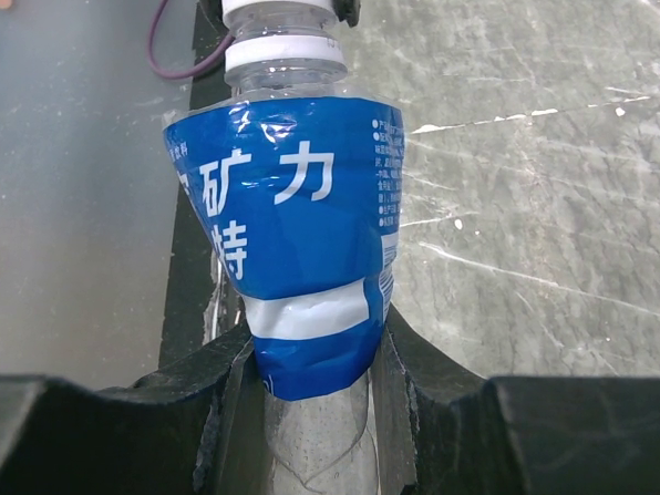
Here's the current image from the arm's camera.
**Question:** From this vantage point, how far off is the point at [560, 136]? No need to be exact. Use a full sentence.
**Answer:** In camera coordinates, the point at [560, 136] has a depth of 32 centimeters.

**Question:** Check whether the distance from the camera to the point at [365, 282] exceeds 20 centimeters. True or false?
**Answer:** false

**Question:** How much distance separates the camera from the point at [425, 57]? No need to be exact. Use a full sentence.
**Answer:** The point at [425, 57] is at a depth of 38 centimeters.

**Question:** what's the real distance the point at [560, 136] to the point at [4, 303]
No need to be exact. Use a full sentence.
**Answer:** Between the point at [560, 136] and the point at [4, 303], the distance is 54 centimeters.

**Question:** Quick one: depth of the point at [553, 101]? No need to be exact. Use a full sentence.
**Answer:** From the viewpoint of this photo, the point at [553, 101] is 33 centimeters away.

